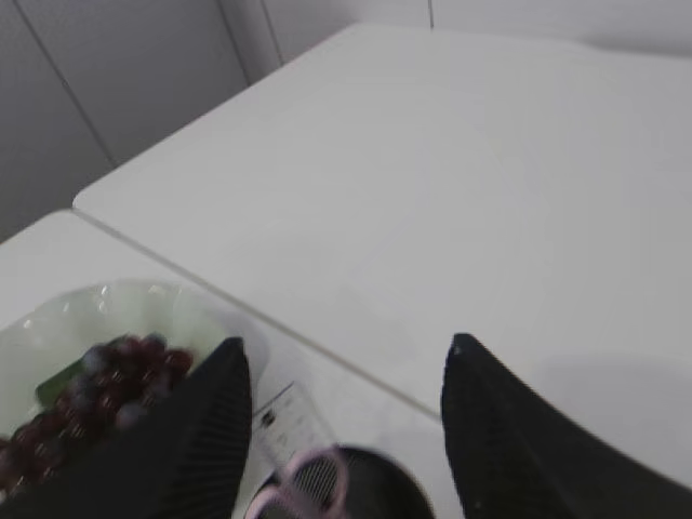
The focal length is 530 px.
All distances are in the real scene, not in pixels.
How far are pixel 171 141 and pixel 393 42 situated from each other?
39.1 centimetres

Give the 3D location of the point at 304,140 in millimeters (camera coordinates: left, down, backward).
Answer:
(57, -128, -687)

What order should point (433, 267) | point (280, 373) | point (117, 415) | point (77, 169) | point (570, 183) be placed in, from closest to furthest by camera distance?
point (117, 415), point (280, 373), point (433, 267), point (570, 183), point (77, 169)

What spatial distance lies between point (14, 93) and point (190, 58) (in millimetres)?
389

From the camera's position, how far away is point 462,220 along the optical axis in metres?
0.501

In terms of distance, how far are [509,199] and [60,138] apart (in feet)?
3.000

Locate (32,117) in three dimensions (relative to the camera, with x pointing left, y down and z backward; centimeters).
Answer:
(58.9, -22.7, -99.9)

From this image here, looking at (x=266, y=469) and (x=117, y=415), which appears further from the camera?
(x=266, y=469)

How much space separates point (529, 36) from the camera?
0.785m

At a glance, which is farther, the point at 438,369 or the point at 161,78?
the point at 161,78

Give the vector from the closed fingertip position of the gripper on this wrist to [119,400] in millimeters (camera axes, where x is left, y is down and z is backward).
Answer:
(135, 71, -197)

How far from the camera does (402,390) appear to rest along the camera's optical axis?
37.5 centimetres

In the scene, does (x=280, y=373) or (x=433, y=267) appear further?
(x=433, y=267)

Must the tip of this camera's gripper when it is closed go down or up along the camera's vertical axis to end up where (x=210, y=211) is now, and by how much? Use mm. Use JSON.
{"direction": "up", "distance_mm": 57}

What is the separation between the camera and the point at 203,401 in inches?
3.49

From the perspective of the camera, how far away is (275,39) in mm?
1205

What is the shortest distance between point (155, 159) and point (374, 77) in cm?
33.7

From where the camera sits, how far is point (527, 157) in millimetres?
556

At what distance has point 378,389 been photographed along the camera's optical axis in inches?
14.97

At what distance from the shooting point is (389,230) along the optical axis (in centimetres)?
51.1

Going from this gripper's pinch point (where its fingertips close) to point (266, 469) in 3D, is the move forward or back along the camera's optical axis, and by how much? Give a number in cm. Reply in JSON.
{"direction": "forward", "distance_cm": 23.3}

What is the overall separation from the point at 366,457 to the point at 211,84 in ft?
3.956

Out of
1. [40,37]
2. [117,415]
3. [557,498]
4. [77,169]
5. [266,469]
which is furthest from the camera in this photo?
[77,169]

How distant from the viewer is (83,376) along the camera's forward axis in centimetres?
34.1

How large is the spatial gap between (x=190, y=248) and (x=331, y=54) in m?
0.488

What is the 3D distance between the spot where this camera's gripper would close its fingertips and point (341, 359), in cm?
29.5

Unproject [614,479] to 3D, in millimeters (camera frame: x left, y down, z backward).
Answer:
(-33, 30, -67)
